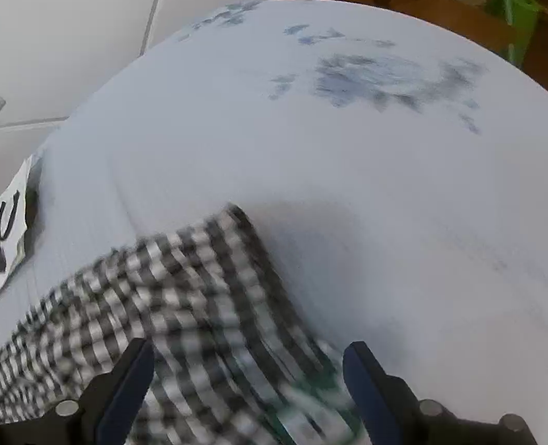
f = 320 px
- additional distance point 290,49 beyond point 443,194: 123 mm
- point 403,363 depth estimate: 161 mm
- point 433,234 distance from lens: 191 mm
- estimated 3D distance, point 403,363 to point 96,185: 335 mm
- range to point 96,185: 313 mm
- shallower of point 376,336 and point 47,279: Point 376,336
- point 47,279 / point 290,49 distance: 368 mm
